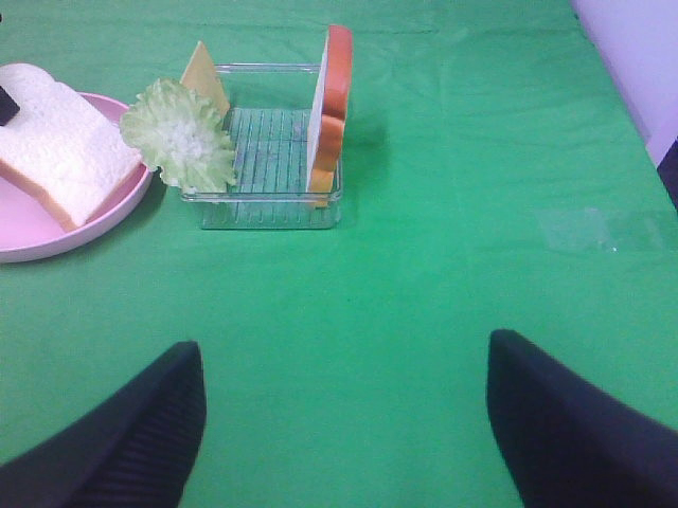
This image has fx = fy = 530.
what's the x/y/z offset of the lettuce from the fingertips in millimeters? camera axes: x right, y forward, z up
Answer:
(-139, 325, 123)
